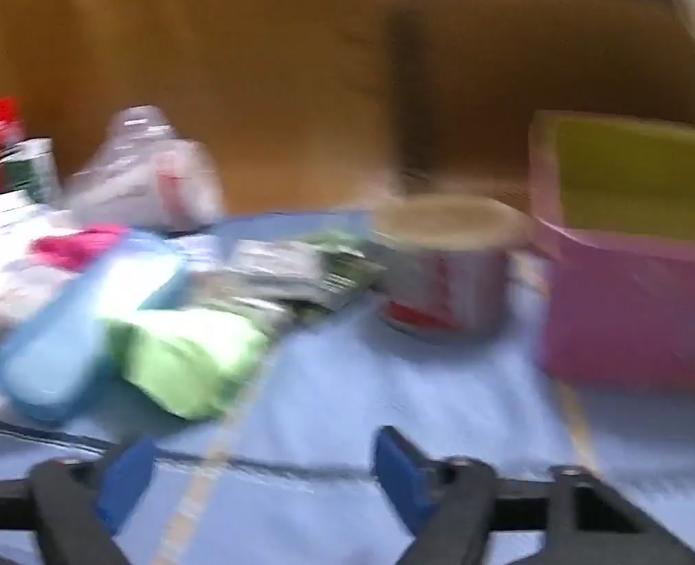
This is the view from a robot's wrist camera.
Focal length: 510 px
The scene depth at point (223, 103) is 51.2 cm.
The camera sees the pink tin box at (674, 314) at a depth of 18.0 cm.
Seen from the camera, of the green cloth at (186, 355) and point (258, 73) the further one is point (258, 73).
Relative to the camera, point (558, 296) sits at a depth of 20.5 cm.
